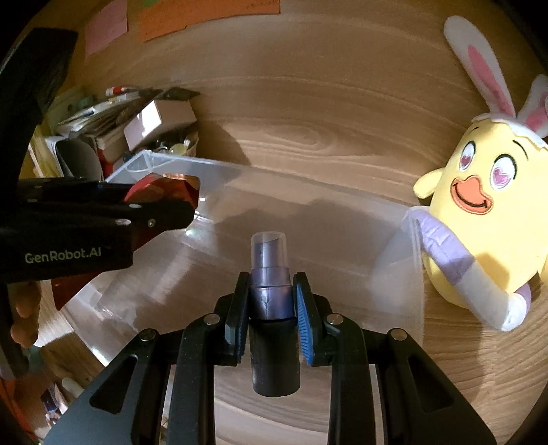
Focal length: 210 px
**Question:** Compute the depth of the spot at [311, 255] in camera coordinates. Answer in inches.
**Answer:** 8 in

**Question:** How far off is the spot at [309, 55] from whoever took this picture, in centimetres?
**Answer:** 16 cm

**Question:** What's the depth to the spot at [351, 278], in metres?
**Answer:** 0.18 m

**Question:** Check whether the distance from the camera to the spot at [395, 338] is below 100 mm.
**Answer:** yes

